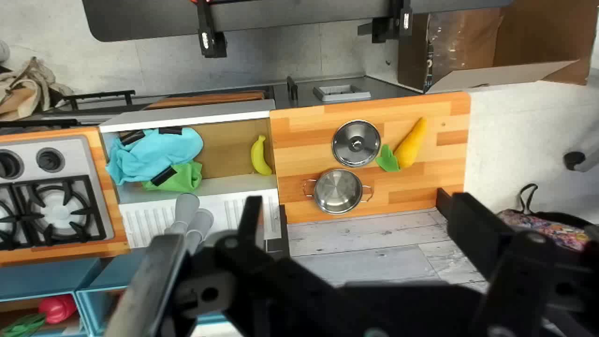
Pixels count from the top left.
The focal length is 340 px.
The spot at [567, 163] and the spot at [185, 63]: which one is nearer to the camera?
spot at [185, 63]

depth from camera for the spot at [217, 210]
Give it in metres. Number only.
0.718

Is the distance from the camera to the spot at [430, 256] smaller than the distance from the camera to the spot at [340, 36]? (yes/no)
Yes

